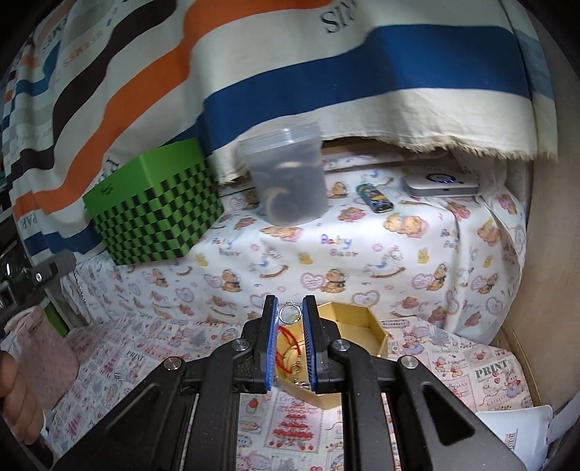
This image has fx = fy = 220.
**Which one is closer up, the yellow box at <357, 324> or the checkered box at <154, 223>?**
The checkered box, it seems.

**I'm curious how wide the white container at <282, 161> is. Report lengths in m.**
0.075 meters, roughly.

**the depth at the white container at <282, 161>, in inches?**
The camera is 8.2 inches from the white container at <282, 161>.

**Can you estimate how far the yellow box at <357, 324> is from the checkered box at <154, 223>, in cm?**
I get 27.9 centimeters.

